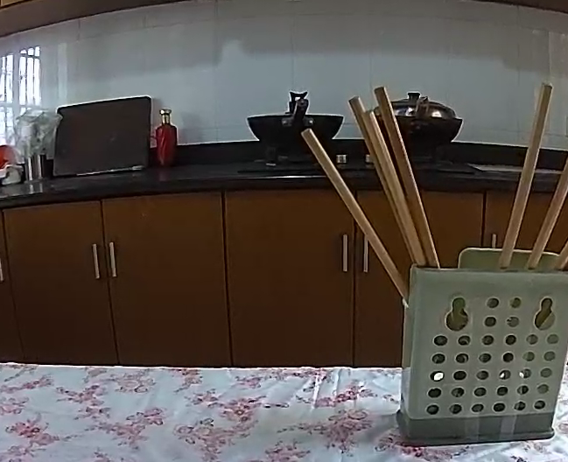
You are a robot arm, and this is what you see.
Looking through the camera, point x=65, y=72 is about 2.13 metres away.
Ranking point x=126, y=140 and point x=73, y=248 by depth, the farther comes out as point x=126, y=140.
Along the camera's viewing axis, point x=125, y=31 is 2.08 metres out.
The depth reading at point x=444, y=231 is 1.53 metres.
